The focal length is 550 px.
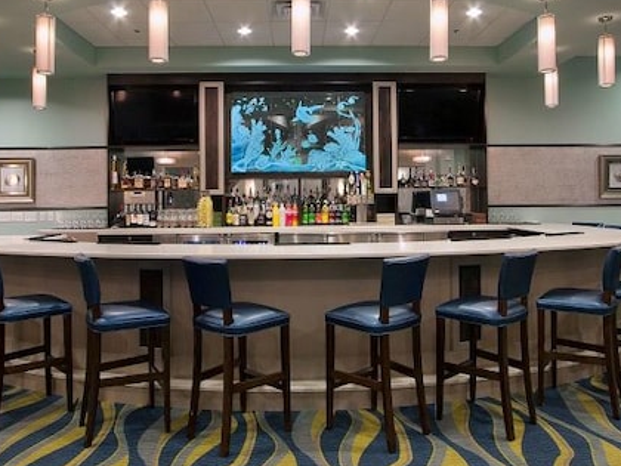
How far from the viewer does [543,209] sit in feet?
24.3

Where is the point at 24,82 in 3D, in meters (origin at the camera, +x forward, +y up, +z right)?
(7.28, 2.03, -3.85)

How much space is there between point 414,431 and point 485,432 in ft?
1.32

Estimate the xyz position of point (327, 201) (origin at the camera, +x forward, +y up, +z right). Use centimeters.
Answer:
(730, 42, 23)

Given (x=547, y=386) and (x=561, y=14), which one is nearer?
(x=547, y=386)

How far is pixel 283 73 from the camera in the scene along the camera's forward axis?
23.3 ft

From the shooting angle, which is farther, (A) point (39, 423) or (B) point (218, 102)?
(B) point (218, 102)

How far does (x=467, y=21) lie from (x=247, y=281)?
4072 millimetres

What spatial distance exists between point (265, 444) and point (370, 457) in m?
0.58

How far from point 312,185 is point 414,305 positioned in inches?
176

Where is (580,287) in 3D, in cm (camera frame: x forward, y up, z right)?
(421, -41, 206)

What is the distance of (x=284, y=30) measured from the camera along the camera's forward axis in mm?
6150

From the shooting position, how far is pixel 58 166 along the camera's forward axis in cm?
727

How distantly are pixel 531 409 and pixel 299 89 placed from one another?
5169 millimetres

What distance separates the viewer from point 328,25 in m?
5.99

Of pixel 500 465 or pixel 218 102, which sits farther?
pixel 218 102

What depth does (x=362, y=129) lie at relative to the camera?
731 centimetres

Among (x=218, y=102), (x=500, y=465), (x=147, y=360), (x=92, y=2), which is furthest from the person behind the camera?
(x=218, y=102)

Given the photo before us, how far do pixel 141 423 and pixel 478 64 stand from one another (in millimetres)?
5744

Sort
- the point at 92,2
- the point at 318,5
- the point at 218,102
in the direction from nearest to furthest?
the point at 92,2, the point at 318,5, the point at 218,102

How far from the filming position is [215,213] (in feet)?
24.0

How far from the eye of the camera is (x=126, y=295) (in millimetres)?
3719

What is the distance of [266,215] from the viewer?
23.6ft
